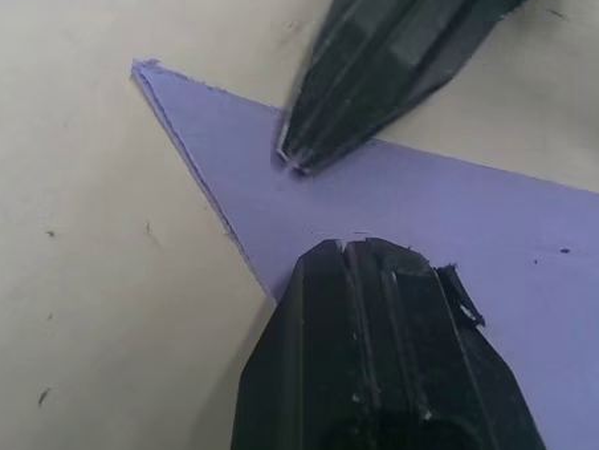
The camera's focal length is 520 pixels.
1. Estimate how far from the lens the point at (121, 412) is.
81mm
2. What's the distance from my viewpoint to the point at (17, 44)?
108mm
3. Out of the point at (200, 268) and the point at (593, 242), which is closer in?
The point at (200, 268)
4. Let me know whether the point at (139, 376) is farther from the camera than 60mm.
Yes
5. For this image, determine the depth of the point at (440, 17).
100mm
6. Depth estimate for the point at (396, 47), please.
100mm
